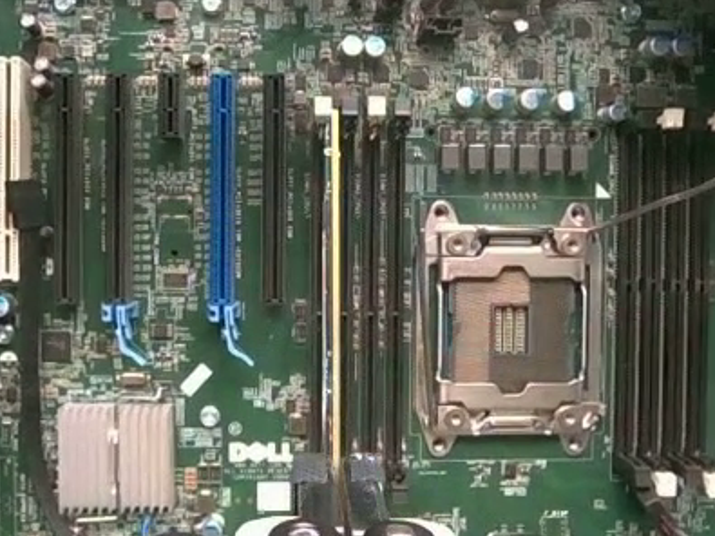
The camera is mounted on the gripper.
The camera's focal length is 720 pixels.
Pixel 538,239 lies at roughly 0.296 metres from the camera.
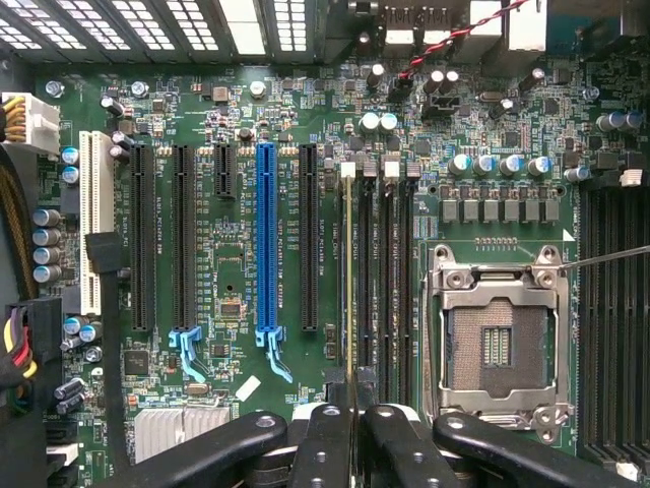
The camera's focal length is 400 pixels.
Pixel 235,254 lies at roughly 0.202 metres from the camera.
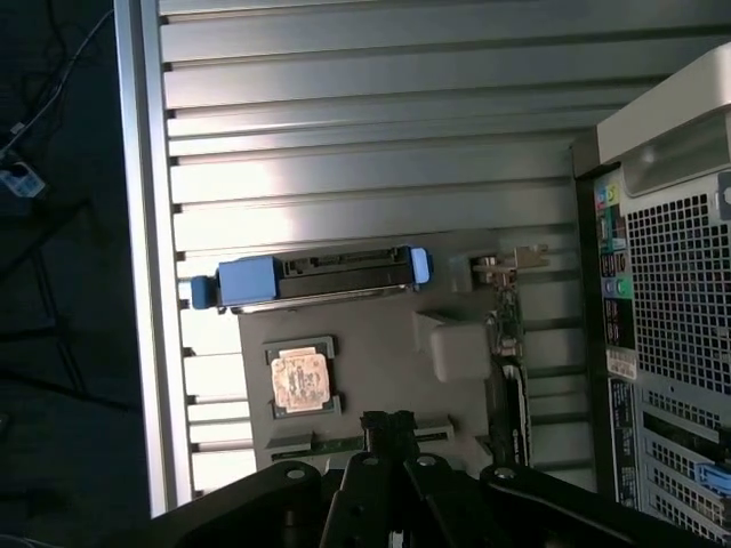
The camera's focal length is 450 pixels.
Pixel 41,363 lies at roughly 1.197 metres from the camera.
